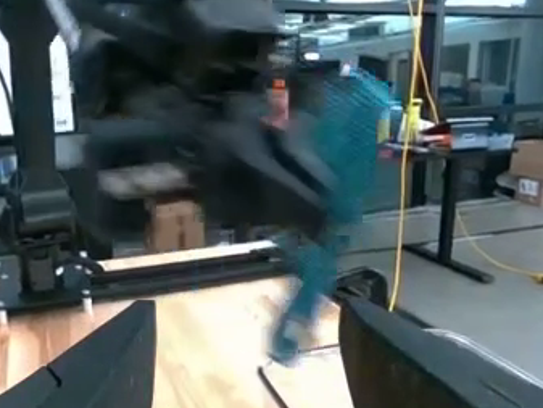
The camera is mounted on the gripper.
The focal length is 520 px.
How far into the scene is point <508, 297>, counting from the camera? Reply in plain English.
=> I'd estimate 115.1 in.
Give me the range from the camera to point <134, 363>. Reply in plain English.
=> Maybe 3.1 in.
Depth of point <184, 407> from the viewer? Reply in plain English.
=> 18.5 in.
Identify the one closer to the camera: point <20, 205> or point <472, 5>. Reply in plain English.
=> Should be point <20, 205>.
Range to point <68, 283>? Reply in plain English.
=> It's about 27.5 in away.
How long would a straight line from point <20, 205> to point <508, 297> be? Reply in plain English.
=> I get 111.9 in.
Point <373, 8> — depth? Reply in plain English.
=> Its depth is about 162.6 in.
Using depth, how far is point <373, 8> from point <472, 5>? Reply in plain English.
=> Estimated: 42.2 in.
